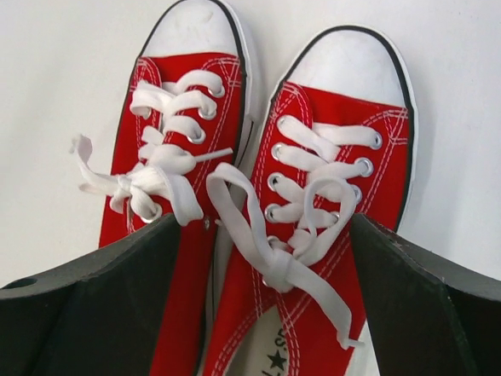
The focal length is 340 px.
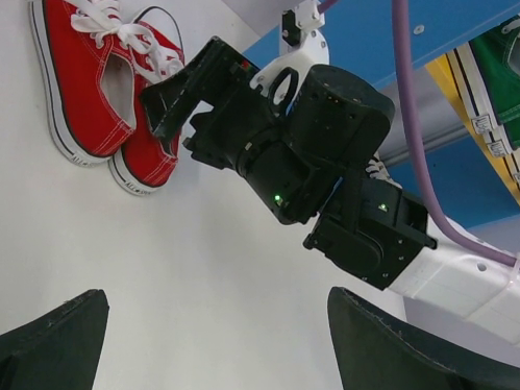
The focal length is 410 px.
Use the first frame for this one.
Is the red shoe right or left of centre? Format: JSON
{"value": "right"}

